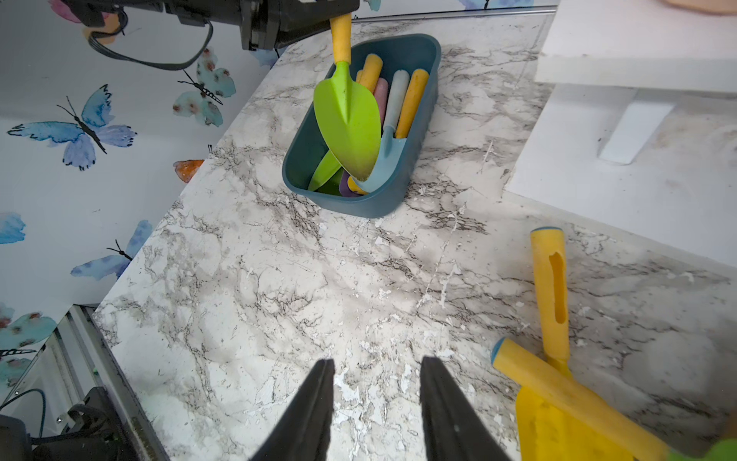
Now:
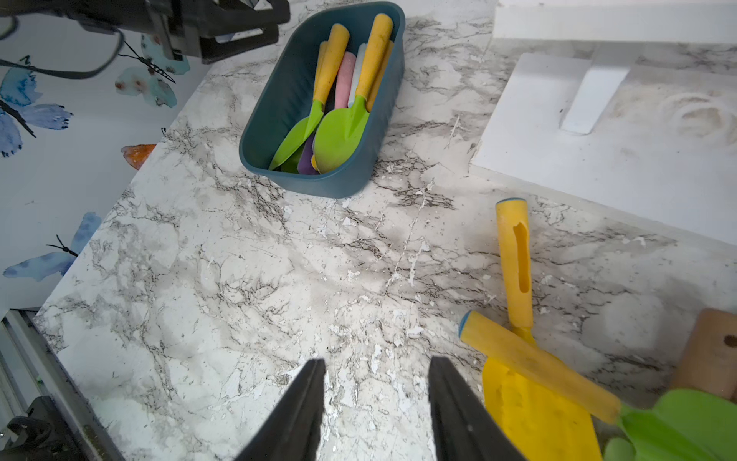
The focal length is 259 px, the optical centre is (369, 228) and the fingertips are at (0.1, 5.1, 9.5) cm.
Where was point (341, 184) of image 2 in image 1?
[375, 206]
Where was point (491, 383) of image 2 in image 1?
[524, 414]
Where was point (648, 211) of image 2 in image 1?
[696, 247]
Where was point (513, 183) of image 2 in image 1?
[548, 210]
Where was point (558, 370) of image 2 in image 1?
[596, 407]
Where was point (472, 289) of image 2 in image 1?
[504, 315]
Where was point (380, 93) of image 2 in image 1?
[416, 121]
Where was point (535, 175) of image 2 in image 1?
[572, 204]
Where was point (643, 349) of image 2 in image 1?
[692, 393]
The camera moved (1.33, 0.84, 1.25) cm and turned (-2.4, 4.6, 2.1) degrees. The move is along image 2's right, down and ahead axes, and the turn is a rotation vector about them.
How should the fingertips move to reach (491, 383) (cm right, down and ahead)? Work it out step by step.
In image 1: (524, 414)
Lens distortion: small
Corrected for the turn = (524, 414) rotated by (2.4, -4.6, -2.1) degrees = (499, 386)
Parallax in x = 499 - 491 = 8 px, too small to triangulate
Estimated depth: about 20.2 cm
Right of the camera: about 9.5 cm
Down from the camera: about 11.3 cm
From the fingertips = (right, down, depth) - fingertips = (9.5, 11.3, 20.2) - (0.1, 5.1, 9.5) = (9.4, 6.2, 10.7) cm
Between the fingers? no
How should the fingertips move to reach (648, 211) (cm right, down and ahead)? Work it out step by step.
In image 1: (696, 247)
Lens distortion: small, but non-square pixels can throw off triangulation
Estimated depth: about 20.9 cm
Right of the camera = (x - centre x) * depth / focal length = (648 - 369) * 20.9 / 259 = 22.5 cm
Down from the camera = (y - centre y) * depth / focal length = (211 - 228) * 20.9 / 259 = -1.4 cm
From the fingertips = (right, down, depth) - fingertips = (22.5, -1.4, 20.9) - (0.1, 5.1, 9.5) = (22.4, -6.5, 11.4) cm
Between the fingers? no
